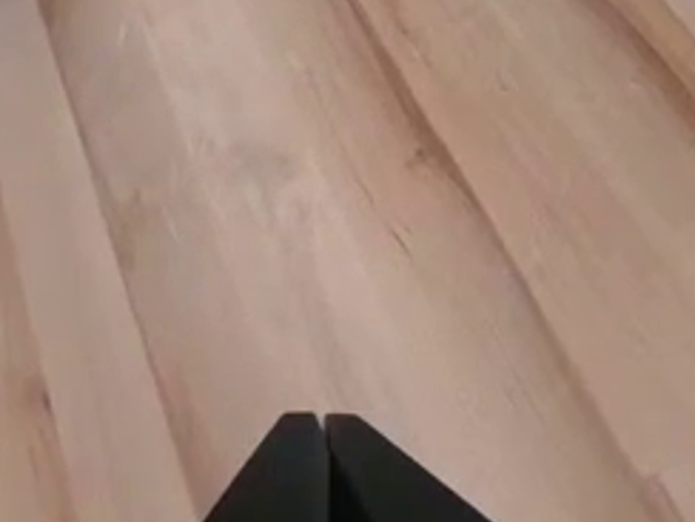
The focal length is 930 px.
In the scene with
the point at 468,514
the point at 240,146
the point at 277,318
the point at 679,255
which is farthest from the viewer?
the point at 240,146

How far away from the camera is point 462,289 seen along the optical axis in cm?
32.9

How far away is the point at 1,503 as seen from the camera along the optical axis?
349mm

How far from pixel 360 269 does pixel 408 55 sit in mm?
94

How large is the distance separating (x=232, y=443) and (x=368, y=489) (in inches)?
10.04

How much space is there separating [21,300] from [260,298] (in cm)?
11.4

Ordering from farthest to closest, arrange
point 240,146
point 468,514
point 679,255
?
point 240,146, point 679,255, point 468,514

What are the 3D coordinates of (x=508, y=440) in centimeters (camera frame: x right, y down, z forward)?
(5.1, 5.8, 30.2)

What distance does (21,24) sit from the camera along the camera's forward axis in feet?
1.522

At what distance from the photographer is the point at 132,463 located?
0.339 m

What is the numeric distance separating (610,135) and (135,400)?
200 millimetres

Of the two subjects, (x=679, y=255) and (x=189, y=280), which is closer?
(x=679, y=255)

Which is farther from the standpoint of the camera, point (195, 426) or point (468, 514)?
point (195, 426)

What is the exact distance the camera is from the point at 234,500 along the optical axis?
0.079 meters

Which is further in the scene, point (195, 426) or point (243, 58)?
point (243, 58)

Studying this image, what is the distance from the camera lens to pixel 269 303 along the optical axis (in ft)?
1.149

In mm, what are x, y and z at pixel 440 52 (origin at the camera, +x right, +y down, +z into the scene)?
(35, -82, 375)

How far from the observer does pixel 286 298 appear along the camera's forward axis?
0.349 m

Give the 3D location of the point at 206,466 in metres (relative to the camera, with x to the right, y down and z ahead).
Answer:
(-0.052, 0.075, 0.330)

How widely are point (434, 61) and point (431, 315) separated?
108 millimetres

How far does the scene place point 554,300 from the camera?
1.042 ft

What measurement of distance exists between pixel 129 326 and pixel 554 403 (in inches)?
6.57

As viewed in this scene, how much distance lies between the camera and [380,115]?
1.217 ft
